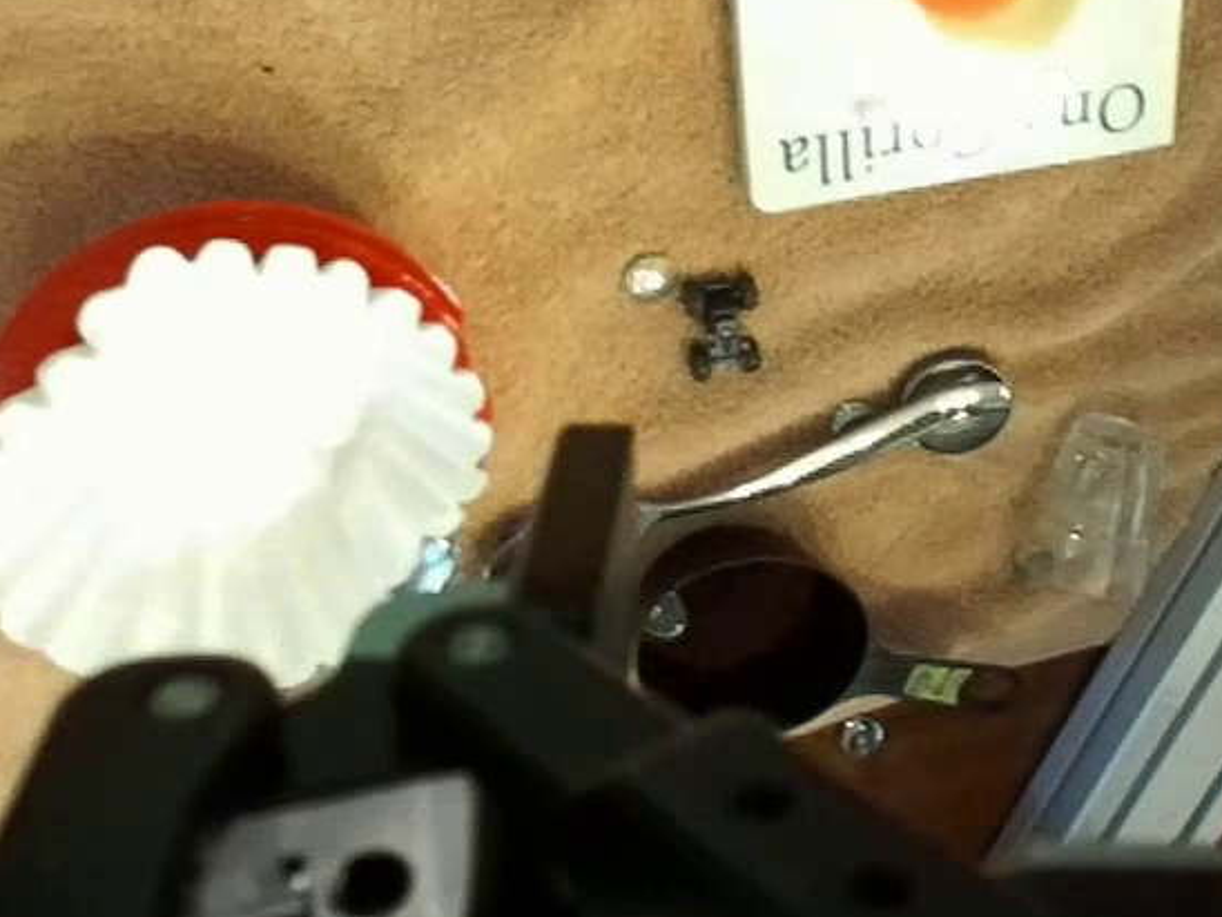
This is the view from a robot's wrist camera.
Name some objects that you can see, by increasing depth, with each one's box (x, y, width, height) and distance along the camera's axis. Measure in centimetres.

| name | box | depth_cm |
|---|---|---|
| small black toy | [680, 270, 83, 112] | 58.0 |
| black measuring cup | [638, 524, 381, 203] | 64.3 |

